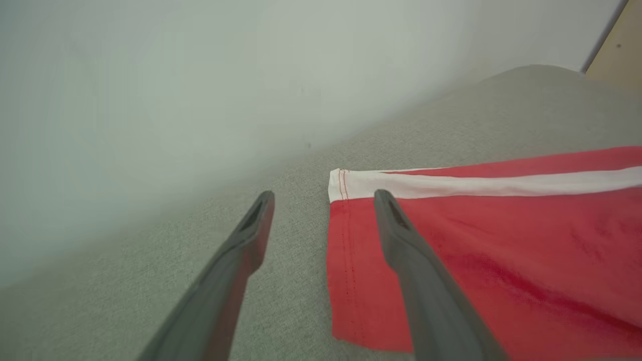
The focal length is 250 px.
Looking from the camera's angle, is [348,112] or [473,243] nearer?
[473,243]

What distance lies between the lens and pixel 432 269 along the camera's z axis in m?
0.07

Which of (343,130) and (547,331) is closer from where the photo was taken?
(547,331)

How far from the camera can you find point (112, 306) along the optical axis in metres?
0.19

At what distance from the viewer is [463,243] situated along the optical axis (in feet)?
0.58

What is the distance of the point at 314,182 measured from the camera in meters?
0.29

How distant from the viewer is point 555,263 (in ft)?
0.51

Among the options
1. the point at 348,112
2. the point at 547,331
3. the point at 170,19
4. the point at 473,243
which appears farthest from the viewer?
the point at 348,112

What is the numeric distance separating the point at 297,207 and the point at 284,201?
0.02 m

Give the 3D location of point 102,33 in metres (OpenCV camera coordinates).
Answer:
(-0.240, -0.174, 0.253)

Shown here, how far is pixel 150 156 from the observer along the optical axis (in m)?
0.35

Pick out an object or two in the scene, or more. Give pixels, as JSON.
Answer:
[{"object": "leg hem", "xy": [344, 260]}]

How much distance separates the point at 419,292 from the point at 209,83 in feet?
1.22

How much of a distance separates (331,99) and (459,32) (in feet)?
1.09

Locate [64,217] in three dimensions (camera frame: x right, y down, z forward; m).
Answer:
(-0.368, 0.037, 0.333)

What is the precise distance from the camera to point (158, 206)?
39.7 cm

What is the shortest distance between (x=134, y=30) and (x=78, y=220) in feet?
0.92

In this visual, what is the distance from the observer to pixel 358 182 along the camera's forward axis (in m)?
0.25
